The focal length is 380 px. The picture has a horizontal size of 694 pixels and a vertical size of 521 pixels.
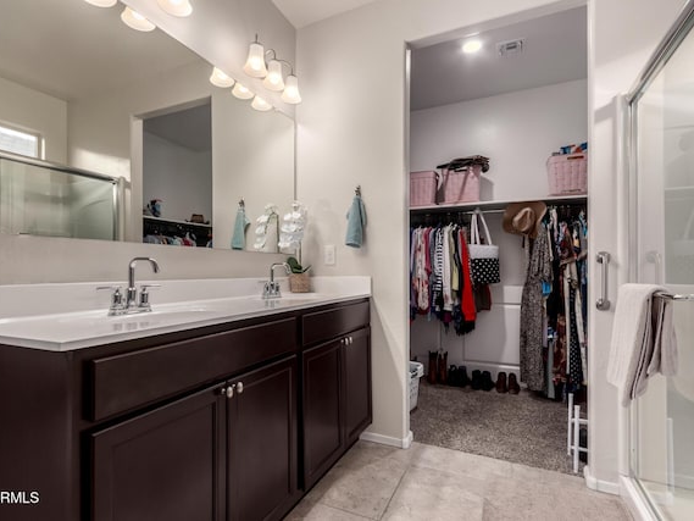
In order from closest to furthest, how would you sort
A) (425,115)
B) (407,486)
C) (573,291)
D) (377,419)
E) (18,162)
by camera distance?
(18,162), (407,486), (377,419), (573,291), (425,115)

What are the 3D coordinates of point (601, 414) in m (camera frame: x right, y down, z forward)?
(1.20, 0.72, 1.78)

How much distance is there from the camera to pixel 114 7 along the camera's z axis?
147 cm

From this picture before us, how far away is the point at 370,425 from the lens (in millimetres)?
2269

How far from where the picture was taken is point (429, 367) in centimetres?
345

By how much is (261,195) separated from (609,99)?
6.06 feet

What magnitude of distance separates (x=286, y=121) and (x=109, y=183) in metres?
1.29

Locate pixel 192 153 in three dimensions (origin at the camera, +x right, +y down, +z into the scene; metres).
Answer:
(-0.77, -0.53, 1.85)

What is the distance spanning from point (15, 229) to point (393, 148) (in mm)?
1779

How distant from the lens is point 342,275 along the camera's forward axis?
2361 mm

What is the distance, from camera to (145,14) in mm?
1564

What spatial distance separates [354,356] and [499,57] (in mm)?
2442

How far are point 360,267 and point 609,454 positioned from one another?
1.53m

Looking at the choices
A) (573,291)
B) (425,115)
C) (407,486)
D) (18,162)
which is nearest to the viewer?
(18,162)

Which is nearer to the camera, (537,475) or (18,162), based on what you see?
(18,162)

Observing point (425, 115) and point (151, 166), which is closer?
point (151, 166)

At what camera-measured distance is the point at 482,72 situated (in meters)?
3.02

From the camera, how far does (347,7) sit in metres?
2.35

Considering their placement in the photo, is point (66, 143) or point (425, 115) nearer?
point (66, 143)

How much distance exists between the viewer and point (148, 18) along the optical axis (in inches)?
61.9

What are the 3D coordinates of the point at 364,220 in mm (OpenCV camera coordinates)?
(102, -244, 2273)

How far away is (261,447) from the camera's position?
4.36ft

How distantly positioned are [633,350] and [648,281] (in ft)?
1.67
